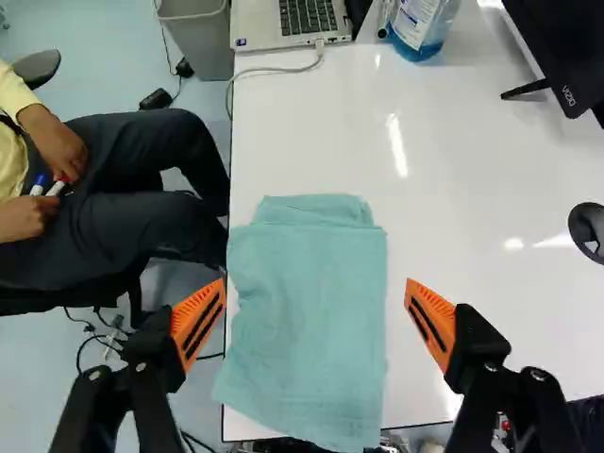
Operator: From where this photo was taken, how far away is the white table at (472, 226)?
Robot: 300 millimetres
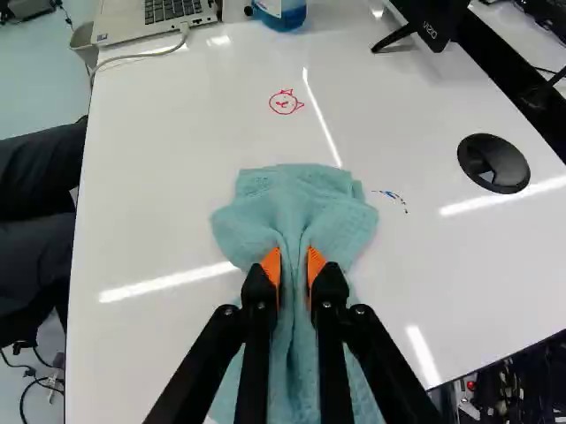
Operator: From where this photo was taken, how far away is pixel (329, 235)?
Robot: 216 millimetres
